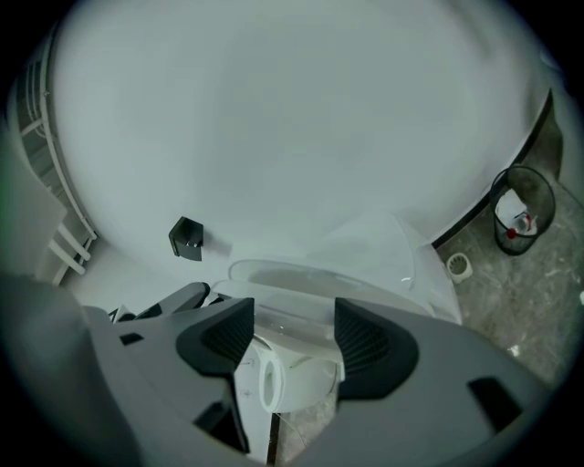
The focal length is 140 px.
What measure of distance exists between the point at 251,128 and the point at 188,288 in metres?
0.330

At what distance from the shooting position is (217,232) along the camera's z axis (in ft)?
1.704

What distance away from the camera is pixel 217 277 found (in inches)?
32.96

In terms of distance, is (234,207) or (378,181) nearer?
(378,181)

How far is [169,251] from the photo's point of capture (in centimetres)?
66.8

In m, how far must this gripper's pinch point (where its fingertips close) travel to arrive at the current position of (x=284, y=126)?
0.326

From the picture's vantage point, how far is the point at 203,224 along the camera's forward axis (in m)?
0.497

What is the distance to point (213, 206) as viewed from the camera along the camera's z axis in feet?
1.412

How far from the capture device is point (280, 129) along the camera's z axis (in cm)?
26.4

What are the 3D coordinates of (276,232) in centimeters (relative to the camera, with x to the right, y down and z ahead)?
(-5.3, -0.2, 49.7)

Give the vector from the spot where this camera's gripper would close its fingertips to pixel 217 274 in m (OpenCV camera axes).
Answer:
(-0.460, 0.210, 0.686)

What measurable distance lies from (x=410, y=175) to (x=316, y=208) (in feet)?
0.949

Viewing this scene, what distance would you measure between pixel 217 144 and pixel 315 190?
0.284m

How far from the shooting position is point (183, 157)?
0.304 metres

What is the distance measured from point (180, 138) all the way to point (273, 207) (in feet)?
1.106

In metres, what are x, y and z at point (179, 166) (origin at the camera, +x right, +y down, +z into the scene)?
(-0.338, -0.200, 0.323)

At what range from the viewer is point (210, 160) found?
0.316 meters

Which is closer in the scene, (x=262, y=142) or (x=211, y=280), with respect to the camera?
(x=262, y=142)

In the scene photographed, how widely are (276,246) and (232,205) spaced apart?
23.8 cm

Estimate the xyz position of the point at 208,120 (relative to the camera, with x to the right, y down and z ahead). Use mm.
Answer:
(-197, -266, 243)

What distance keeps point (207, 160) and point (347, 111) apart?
14.35 inches

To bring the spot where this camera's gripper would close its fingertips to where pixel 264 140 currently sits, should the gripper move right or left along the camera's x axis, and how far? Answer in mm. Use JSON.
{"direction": "left", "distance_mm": 57}

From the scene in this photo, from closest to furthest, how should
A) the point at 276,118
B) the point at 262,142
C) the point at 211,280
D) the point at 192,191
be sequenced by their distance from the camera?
the point at 276,118 < the point at 262,142 < the point at 192,191 < the point at 211,280

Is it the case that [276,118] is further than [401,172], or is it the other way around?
[401,172]

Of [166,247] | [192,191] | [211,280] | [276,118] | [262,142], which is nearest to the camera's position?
[276,118]

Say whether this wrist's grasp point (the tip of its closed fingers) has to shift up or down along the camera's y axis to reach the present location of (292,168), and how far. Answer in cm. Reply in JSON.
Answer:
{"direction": "up", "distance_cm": 21.6}

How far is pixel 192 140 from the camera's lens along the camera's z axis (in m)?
0.273
